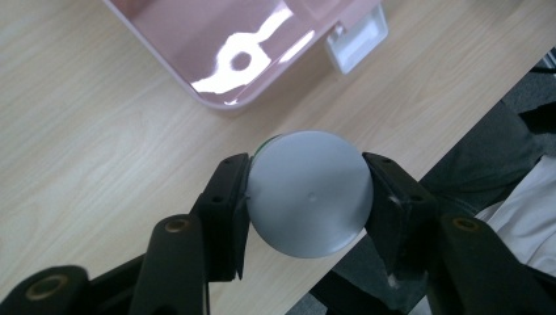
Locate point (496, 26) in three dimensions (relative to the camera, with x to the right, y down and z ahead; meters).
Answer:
(0.258, -0.155, 0.334)

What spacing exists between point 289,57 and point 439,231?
255 millimetres

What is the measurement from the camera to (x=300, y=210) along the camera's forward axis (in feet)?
0.275

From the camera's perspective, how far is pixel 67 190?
260mm

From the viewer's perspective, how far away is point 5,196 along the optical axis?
0.251 m

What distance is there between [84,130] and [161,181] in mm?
83

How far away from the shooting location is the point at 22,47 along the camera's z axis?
24.6 centimetres

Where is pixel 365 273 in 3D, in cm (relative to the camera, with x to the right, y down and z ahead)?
(13.2, 17.6, 43.1)

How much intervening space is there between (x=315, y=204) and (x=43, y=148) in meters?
0.281

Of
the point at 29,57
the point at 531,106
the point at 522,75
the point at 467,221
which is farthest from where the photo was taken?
the point at 531,106

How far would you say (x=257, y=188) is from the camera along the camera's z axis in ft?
0.278

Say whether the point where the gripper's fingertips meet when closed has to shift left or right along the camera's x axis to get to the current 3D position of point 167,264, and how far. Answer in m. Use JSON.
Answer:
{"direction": "left", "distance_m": 0.031}

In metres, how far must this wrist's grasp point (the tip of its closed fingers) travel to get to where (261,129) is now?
0.181

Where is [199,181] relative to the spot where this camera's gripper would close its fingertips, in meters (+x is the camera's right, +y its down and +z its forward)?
(-0.087, 0.016, 0.168)

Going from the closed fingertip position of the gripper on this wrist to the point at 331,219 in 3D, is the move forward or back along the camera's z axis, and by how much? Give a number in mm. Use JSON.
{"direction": "back", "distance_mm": 29}

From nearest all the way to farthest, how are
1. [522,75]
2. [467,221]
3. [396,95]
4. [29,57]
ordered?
1. [467,221]
2. [29,57]
3. [396,95]
4. [522,75]

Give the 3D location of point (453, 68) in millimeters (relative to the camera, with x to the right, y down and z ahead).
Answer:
(202, -103, 326)

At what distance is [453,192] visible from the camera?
424mm

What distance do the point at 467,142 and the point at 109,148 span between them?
18.00 inches

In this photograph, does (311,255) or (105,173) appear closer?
(311,255)

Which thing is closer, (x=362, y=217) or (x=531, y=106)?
(x=362, y=217)

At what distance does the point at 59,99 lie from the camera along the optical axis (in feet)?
0.833

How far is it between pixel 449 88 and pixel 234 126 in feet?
0.820

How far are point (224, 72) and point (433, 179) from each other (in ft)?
1.138

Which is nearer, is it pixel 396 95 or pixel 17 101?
pixel 17 101

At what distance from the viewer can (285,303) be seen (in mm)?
311

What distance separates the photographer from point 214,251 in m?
0.074
